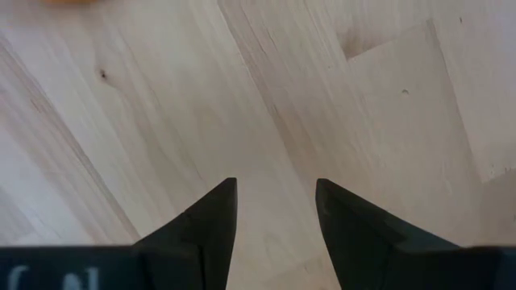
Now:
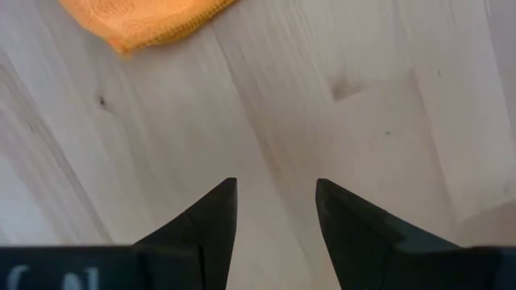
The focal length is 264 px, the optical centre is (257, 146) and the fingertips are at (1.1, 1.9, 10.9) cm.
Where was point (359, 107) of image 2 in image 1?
[373, 65]
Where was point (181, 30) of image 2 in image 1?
out of view
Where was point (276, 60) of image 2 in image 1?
[282, 18]
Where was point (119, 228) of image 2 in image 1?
[138, 213]
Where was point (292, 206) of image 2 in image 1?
[307, 180]
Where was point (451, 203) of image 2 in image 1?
[474, 164]
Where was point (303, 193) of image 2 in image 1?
[318, 166]
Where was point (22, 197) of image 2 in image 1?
[37, 180]
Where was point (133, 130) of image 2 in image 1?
[138, 104]
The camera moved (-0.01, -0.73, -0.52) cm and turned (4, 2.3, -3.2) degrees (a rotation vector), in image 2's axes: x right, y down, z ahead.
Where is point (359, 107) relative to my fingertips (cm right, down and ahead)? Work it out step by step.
Same point in image 1: (373, 65)
Lens distortion: small
With the camera's turn undone = (373, 65) rotated by (-4, -2.3, 3.2) degrees = (362, 92)
Shift in y = 92 - 107 = -15 px
Pixels from centre = 92 - 146 = -54 px
Depth = (focal length × move down - pixels from centre × move ahead) / shift = (264 × (-0.73) - (-54) × (-0.52)) / (-15) = (-192.72 - 28.08) / (-15) = -220.8 / (-15) = 14.7 cm
Right of the camera = (x - centre x) × depth / focal length = (359 - 257) × 14.7 / 264 = 5.7 cm
Down from the camera = (y - centre y) × depth / focal length = (107 - 146) × 14.7 / 264 = -2.2 cm
Offset = (right, down, depth) - fingertips = (5.7, -2.2, 14.7) - (1.1, 1.9, 10.9) = (4.6, -4.1, 3.8) cm
Would closing now pinch that exact spot? no
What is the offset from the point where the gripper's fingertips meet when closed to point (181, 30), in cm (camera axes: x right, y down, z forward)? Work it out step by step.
Same point in image 1: out of view, so can't triangulate
Depth ≈ 12.2 cm
Right of the camera = (x - centre x) × depth / focal length = (181 - 257) × 12.2 / 264 = -3.5 cm
Down from the camera = (y - centre y) × depth / focal length = (30 - 146) × 12.2 / 264 = -5.4 cm
Offset = (right, down, depth) - fingertips = (-3.5, -5.4, 12.2) - (1.1, 1.9, 10.9) = (-4.6, -7.3, 1.3) cm
Would closing now pinch that exact spot? no
